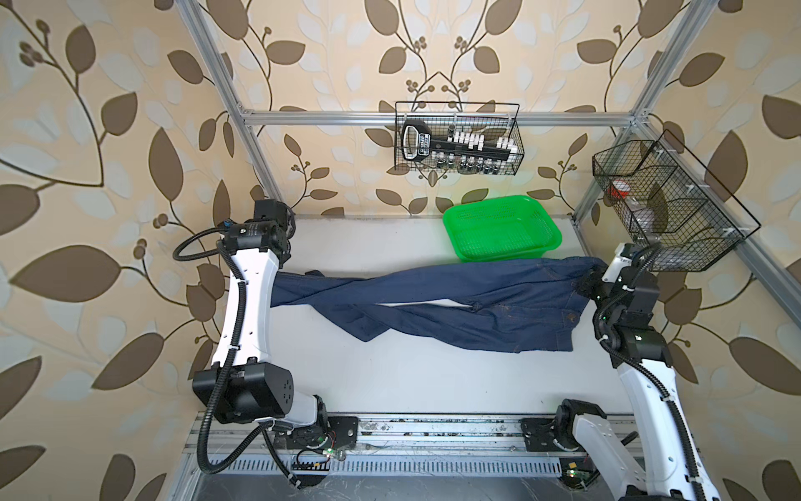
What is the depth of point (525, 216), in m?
1.18
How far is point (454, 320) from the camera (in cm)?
91.0
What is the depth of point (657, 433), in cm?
42.8
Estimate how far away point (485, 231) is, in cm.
118.1
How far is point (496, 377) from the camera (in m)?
0.87
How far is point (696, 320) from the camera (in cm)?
75.8
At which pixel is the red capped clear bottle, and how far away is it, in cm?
(642, 216), 81.5 cm
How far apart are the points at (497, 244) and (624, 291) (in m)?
0.62
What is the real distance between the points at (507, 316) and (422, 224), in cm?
52.3
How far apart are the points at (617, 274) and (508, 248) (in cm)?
57.4
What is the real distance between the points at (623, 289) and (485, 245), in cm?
62.1
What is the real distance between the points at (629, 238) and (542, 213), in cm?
39.2
